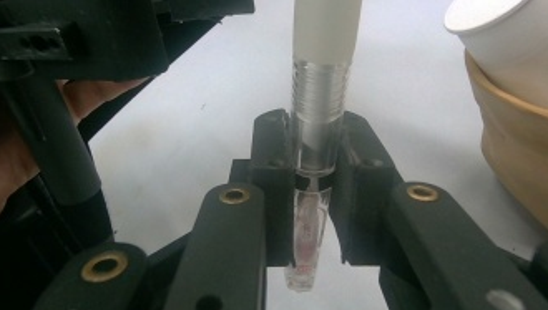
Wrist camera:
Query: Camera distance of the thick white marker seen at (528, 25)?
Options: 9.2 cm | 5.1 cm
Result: 9.2 cm
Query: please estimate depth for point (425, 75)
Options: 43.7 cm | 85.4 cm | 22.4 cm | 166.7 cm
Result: 22.4 cm
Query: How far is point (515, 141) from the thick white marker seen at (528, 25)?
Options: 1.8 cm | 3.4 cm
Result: 3.4 cm
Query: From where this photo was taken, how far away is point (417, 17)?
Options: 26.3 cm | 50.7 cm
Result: 26.3 cm
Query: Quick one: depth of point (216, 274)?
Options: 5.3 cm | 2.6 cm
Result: 5.3 cm
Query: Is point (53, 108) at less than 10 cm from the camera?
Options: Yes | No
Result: No
